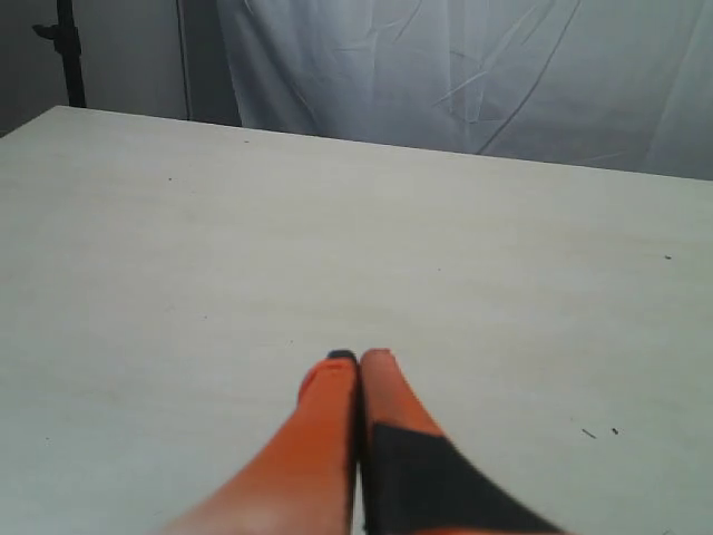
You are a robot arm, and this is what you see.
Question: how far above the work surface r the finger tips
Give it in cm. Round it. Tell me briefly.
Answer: To bring its tips level with the work surface, the hand must descend 18 cm.

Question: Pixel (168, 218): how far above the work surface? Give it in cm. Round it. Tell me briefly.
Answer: Relative to the work surface, the height of pixel (168, 218) is 0 cm.

